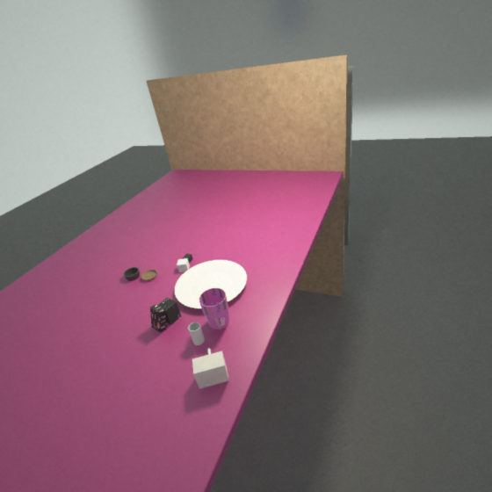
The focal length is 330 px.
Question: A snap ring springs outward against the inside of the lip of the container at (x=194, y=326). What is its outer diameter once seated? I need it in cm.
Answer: 3

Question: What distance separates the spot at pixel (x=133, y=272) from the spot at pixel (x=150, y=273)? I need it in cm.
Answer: 7

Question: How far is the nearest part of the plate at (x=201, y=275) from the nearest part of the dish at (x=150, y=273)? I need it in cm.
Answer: 11

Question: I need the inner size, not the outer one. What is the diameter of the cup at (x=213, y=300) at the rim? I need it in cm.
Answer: 8

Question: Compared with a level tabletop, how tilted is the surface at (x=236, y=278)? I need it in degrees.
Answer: 18

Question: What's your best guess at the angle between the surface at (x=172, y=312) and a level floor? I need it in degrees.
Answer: 89

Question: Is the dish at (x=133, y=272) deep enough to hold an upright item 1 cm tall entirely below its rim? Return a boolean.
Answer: True

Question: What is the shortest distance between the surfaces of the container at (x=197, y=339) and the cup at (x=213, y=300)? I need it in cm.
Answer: 3

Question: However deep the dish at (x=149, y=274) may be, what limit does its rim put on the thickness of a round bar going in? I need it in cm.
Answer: 6

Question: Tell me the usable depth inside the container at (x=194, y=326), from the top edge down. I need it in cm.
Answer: 5

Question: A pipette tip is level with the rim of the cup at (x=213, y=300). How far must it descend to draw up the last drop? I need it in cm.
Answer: 10

